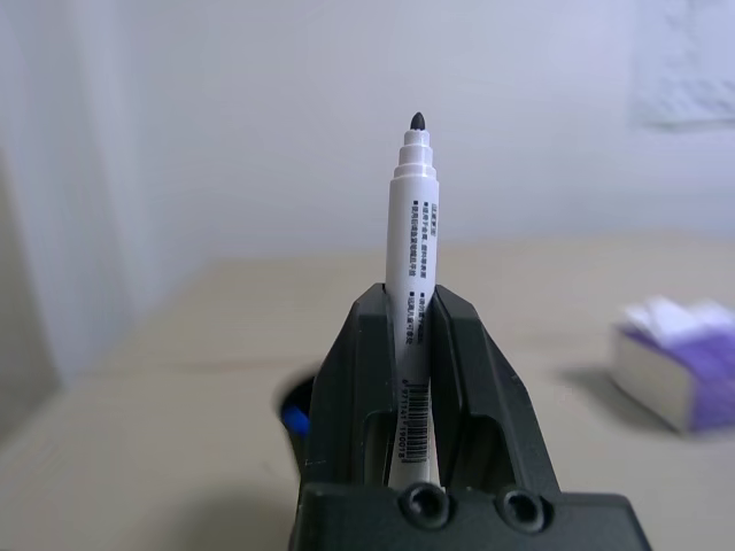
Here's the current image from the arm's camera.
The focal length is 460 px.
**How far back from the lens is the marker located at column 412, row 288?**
Approximately 4.6 inches.

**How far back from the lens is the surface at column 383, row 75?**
Approximately 34.7 inches.

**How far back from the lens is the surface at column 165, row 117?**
Approximately 34.4 inches.

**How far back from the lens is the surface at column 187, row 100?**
Approximately 34.2 inches.

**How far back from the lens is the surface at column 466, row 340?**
Approximately 3.9 inches.

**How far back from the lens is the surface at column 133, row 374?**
Approximately 20.5 inches.

